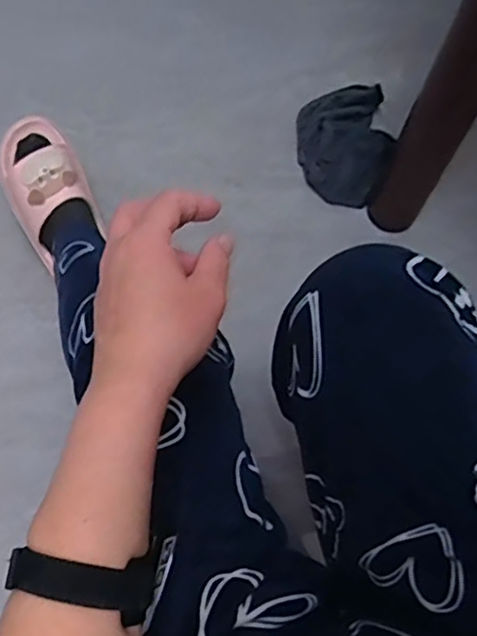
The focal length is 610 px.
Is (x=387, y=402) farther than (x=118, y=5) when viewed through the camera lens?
No

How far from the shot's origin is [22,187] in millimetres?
842

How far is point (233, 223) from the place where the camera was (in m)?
1.047

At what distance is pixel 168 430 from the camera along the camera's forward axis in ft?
1.444

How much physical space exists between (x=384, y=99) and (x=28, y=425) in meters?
0.780

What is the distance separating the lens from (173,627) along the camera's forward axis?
14.98 inches

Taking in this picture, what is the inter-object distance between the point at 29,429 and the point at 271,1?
0.915 meters

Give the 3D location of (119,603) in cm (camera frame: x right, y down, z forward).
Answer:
(-5.9, 14.4, 28.0)

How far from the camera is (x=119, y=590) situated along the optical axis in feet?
0.924

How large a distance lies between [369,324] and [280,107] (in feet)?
2.543

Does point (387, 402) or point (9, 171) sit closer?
point (387, 402)

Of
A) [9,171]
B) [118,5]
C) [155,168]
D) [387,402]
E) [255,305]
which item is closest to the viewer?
[387,402]

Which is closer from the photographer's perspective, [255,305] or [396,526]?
[396,526]

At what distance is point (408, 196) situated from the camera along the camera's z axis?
996 mm

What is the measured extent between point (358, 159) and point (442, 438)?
721 millimetres

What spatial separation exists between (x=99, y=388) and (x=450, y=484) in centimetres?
23.4

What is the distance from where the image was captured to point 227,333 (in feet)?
3.066

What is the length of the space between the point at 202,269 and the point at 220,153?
2.493ft

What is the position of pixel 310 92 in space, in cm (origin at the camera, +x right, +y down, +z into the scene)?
(10.9, -36.1, 116.4)

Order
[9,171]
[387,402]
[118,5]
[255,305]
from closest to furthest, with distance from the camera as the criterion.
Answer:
[387,402] < [9,171] < [255,305] < [118,5]

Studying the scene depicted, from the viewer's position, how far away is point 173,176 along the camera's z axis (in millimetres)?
1065

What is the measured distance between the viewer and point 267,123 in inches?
43.47

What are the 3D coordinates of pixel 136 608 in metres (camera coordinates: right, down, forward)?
(-0.053, 0.154, 0.294)
